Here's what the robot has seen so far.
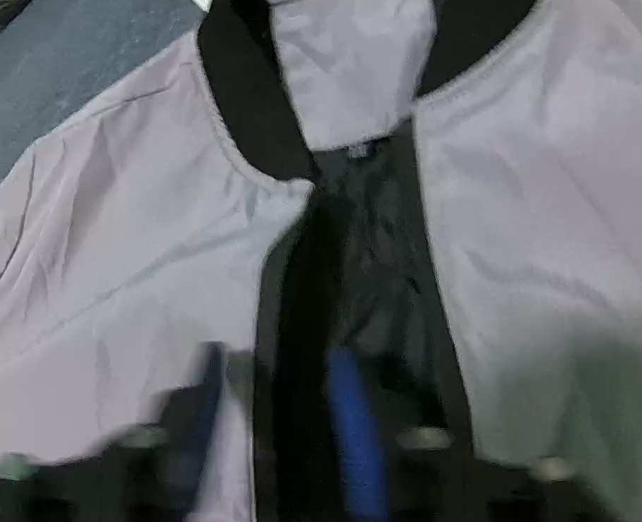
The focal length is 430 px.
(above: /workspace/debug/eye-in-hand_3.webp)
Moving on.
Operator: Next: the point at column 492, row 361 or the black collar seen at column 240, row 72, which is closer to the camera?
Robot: the point at column 492, row 361
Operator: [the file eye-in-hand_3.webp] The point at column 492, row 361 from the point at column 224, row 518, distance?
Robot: approximately 10.2 centimeters
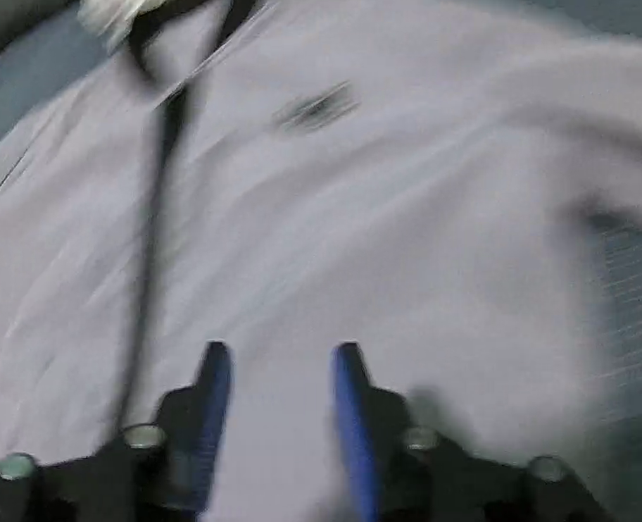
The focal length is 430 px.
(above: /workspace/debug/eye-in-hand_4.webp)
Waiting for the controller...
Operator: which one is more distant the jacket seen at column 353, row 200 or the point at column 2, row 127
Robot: the point at column 2, row 127
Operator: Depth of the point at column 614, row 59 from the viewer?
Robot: approximately 19.4 centimeters
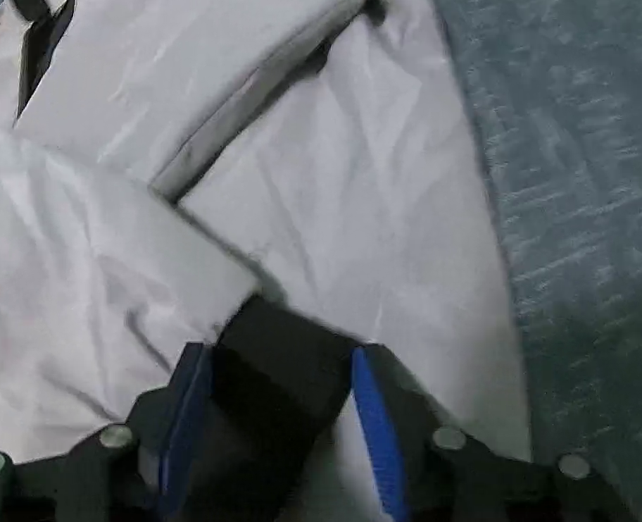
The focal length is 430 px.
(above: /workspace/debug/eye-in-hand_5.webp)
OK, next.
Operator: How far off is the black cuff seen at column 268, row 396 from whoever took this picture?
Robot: approximately 11.8 centimeters
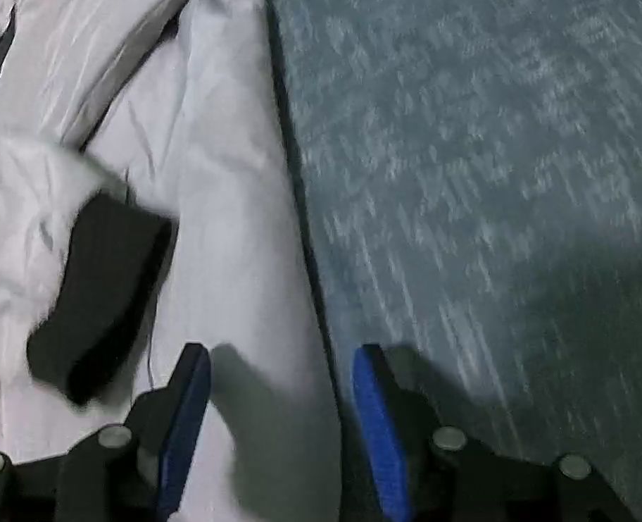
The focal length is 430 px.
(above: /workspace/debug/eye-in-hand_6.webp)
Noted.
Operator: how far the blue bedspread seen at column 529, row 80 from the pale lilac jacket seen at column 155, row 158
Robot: approximately 17.2 centimeters
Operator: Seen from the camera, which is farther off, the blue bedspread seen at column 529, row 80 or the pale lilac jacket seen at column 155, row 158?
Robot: the pale lilac jacket
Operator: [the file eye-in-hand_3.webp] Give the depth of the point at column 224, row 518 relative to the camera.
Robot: approximately 12.8 centimeters
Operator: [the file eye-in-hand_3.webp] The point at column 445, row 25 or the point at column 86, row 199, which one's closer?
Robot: the point at column 445, row 25
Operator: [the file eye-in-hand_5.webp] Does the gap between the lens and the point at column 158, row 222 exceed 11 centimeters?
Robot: yes
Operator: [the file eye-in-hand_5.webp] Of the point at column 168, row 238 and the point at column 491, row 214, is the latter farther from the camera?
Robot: no
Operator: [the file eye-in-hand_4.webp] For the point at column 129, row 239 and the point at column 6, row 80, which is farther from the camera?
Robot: the point at column 6, row 80
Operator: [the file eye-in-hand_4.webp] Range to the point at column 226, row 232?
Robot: approximately 19.4 centimeters
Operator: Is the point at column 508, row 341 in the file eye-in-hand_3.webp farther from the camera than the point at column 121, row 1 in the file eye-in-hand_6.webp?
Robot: no
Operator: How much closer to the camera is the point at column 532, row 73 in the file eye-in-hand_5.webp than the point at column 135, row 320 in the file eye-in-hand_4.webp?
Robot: 2.9 centimeters
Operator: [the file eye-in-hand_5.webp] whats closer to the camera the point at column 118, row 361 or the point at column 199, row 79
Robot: the point at column 118, row 361
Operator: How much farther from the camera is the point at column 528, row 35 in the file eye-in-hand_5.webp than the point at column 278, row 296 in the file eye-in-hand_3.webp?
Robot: 2.5 centimeters
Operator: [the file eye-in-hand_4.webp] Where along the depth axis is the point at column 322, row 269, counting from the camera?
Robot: approximately 18.6 centimeters
